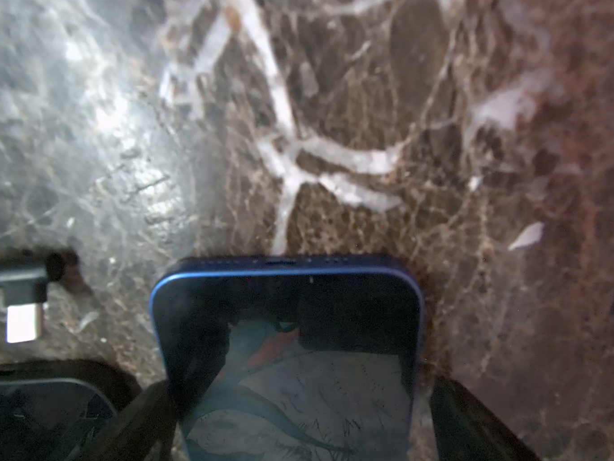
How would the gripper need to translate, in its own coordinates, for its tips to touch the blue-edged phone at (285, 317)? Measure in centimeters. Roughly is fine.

Travel 0 centimeters to the left, 3 centimeters up and 0 centimeters back.

